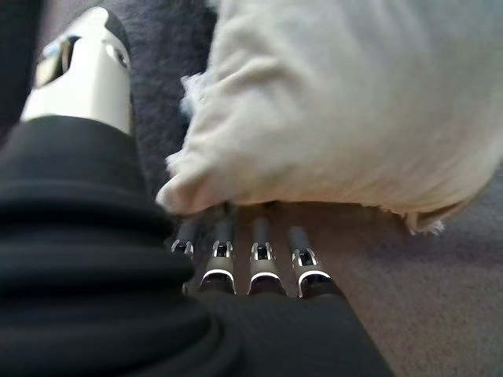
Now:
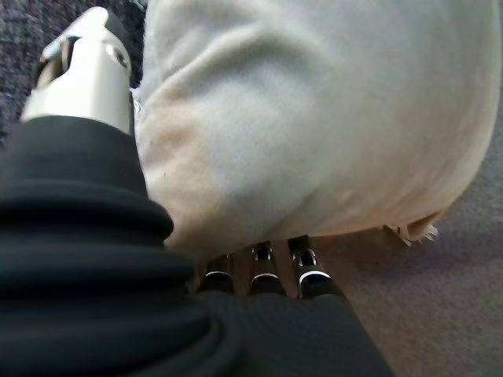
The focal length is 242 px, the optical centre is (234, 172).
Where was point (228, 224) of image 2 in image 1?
[234, 168]
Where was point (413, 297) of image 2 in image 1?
[410, 281]
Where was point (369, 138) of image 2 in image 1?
[339, 130]
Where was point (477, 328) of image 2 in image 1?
[463, 321]
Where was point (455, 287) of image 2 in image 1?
[452, 281]
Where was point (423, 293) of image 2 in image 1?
[420, 280]
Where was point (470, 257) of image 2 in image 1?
[475, 258]
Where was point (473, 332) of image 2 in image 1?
[458, 324]
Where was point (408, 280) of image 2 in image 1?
[409, 267]
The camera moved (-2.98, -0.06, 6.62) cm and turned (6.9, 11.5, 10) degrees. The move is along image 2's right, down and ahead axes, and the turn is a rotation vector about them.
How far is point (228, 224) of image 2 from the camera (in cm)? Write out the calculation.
Same point in image 1: (234, 168)
Lens distortion: small
With the camera's turn undone = (234, 168) rotated by (-6.9, -11.5, -10) degrees = (187, 202)
Shift in x = 187 - 228 = -41 px
Pixels from centre = 187 - 234 = -47 px
Depth = (focal length * move right - pixels from centre * move ahead) / shift = (242 * (-2.98) - (-47) * 6.62) / (-41) = (-721.16 - (-311.14)) / (-41) = -410.02 / (-41) = 10.0 cm
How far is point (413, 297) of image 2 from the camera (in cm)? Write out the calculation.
Same point in image 1: (410, 281)
Lens distortion: too large to triangulate
Estimated depth ~ 35.8 cm
